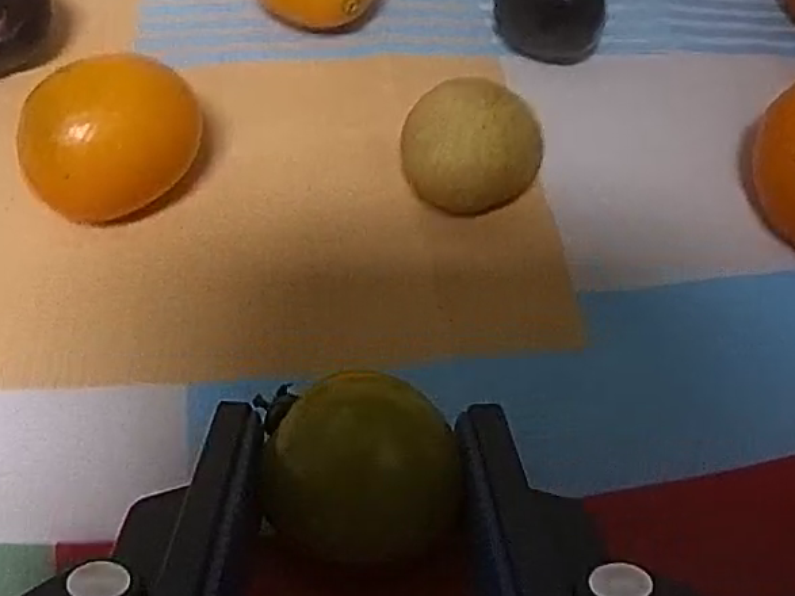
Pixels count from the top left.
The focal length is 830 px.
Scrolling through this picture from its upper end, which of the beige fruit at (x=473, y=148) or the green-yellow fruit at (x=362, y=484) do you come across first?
the beige fruit

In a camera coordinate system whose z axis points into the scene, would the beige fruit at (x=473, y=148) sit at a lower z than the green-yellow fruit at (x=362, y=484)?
no

